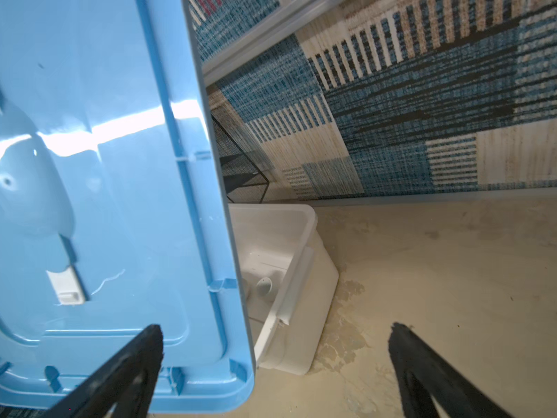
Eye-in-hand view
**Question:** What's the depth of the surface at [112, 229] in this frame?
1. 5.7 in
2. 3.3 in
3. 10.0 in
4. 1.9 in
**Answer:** 1

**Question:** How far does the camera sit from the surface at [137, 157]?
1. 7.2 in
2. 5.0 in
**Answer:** 2

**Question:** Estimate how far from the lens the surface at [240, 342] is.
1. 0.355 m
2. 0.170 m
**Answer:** 2

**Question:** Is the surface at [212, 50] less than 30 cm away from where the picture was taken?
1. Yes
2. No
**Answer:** 2

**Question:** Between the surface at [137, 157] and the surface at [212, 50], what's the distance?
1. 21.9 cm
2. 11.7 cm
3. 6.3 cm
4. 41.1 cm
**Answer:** 4

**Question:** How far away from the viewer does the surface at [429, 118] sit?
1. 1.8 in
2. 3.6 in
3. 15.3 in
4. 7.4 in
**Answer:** 3

